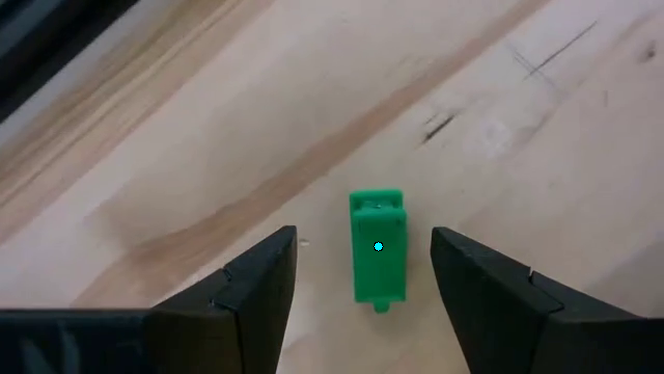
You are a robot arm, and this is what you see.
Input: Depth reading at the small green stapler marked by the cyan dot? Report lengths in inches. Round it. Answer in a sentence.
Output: Its depth is about 4 in.
